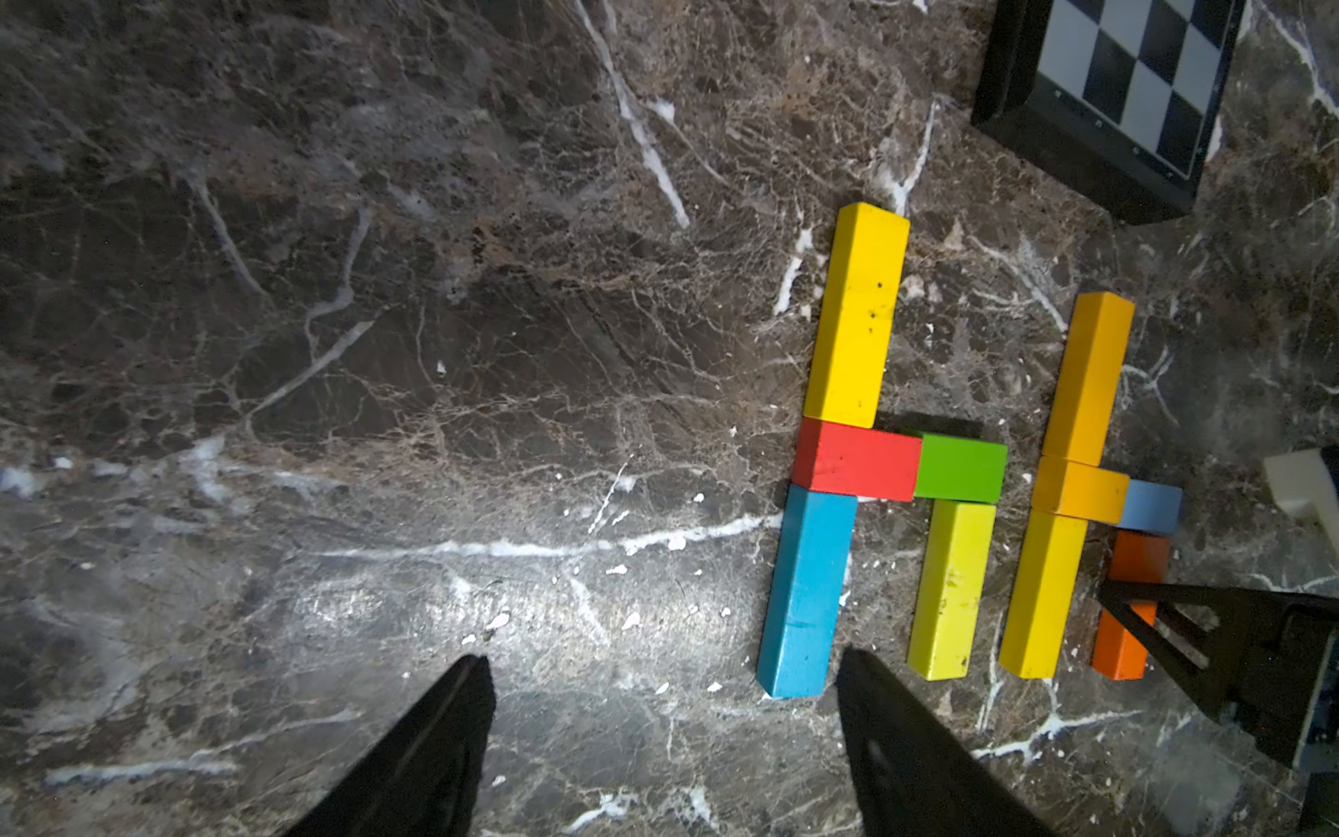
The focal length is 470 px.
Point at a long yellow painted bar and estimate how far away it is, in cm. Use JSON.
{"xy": [1053, 542], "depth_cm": 26.6}
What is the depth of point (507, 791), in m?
0.19
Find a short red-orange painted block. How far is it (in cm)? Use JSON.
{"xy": [848, 460], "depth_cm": 21.1}
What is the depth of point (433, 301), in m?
0.16
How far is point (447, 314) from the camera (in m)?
0.17
